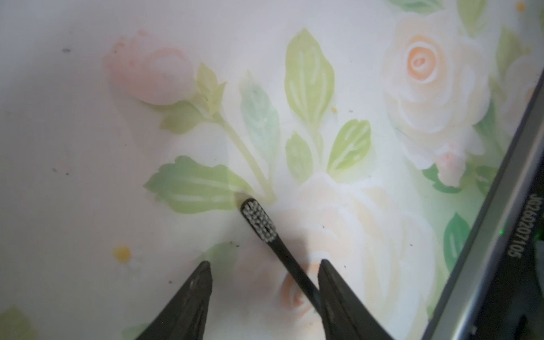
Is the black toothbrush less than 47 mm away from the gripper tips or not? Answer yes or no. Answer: Yes
